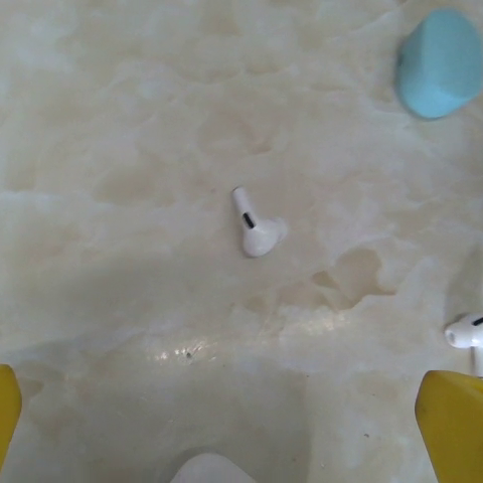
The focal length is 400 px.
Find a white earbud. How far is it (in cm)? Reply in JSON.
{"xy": [263, 233], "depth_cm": 17.0}
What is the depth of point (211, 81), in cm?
19.8
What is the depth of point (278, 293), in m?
0.180
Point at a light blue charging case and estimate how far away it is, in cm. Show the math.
Location: (441, 62)
Endpoints: (403, 103), (476, 31)
Size in the image = √((476 - 403)² + (103 - 31)²) = 103 px
Physical size ≈ 5.6 cm
Depth = focal length · physical size / size in the image = 400 · 5.6 / 103 = 21.7 cm
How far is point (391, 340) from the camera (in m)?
0.189
